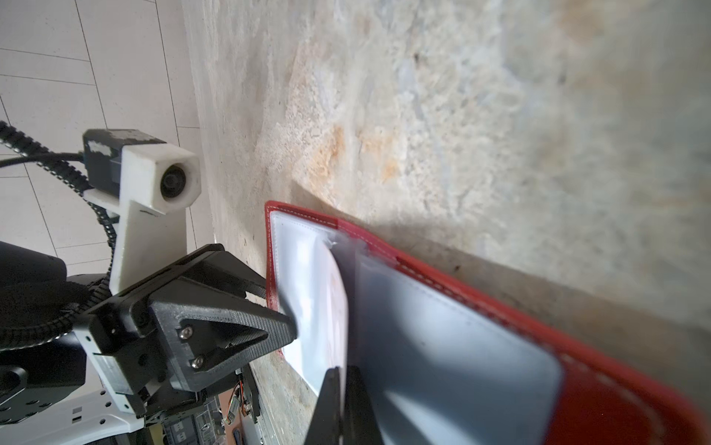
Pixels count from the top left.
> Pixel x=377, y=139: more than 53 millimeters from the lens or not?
yep
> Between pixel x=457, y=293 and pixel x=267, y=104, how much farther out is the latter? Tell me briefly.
Just about 104 millimeters.
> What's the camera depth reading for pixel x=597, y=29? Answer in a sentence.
The depth is 40 millimeters.
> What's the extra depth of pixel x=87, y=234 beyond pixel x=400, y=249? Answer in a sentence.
Depth difference is 459 millimeters.
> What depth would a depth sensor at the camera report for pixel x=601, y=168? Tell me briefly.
About 42 millimeters from the camera.
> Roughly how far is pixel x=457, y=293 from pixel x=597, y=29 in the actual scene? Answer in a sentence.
My estimate is 54 millimeters.
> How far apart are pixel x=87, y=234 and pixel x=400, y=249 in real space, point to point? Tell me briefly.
Straight line: 738 millimeters.
